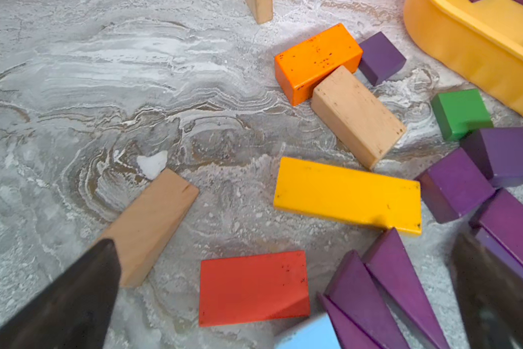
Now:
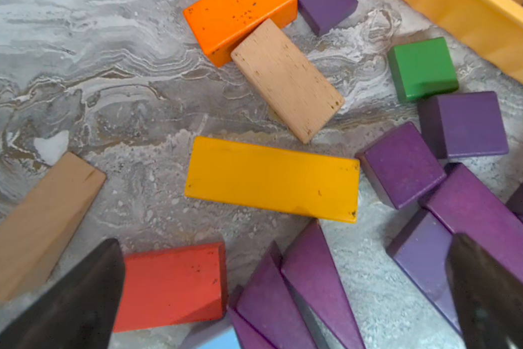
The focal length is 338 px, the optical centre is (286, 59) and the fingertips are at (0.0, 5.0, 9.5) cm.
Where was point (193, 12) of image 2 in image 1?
[283, 58]
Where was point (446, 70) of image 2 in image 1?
[483, 113]
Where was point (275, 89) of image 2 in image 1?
[350, 117]
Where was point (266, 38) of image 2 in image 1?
[341, 79]
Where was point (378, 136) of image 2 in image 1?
[430, 166]
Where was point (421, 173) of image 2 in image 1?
[475, 189]
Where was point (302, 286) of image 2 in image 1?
[385, 280]
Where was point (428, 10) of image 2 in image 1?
[461, 68]
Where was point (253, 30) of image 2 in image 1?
[331, 73]
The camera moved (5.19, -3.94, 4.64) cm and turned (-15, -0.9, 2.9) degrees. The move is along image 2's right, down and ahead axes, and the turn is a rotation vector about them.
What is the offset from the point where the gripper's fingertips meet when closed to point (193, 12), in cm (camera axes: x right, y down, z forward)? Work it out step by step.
Same point in image 1: (283, 58)
Lens distortion: small
With the camera's turn undone = (283, 58) rotated by (15, 0.9, -2.9) degrees = (286, -33)
Shift in x = 286 - 193 = 93 px
Pixels from centre = 286 - 286 = 0 px
Depth = (focal length * move right - pixels from centre * move ahead) / shift = (338 * 5.19 - 0 * 4.64) / 93 = (1754.22 - 0) / 93 = 1754.22 / 93 = 18.9 cm
Right of the camera = (x - centre x) * depth / focal length = (193 - 286) * 18.9 / 338 = -5.2 cm
Down from the camera = (y - centre y) * depth / focal length = (12 - 59) * 18.9 / 338 = -2.6 cm
From the fingertips = (right, down, depth) - fingertips = (-5.2, -2.6, 18.9) - (0.0, 5.0, 9.5) = (-5.2, -7.6, 9.4) cm
Between the fingers? no
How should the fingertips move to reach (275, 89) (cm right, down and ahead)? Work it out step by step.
Same point in image 1: (350, 117)
Lens distortion: small
With the camera's turn undone = (350, 117) rotated by (15, 0.9, -2.9) degrees = (356, 25)
Shift in x = 356 - 275 = 81 px
Pixels from centre = 356 - 286 = 70 px
Depth = (focal length * move right - pixels from centre * move ahead) / shift = (338 * 5.19 - 70 * 4.64) / 81 = (1754.22 - 324.8) / 81 = 1429.42 / 81 = 17.6 cm
Right of the camera ≈ -0.6 cm
Down from the camera ≈ 1.4 cm
From the fingertips = (right, down, depth) - fingertips = (-0.6, 1.4, 17.6) - (0.0, 5.0, 9.5) = (-0.6, -3.6, 8.1) cm
Between the fingers? no
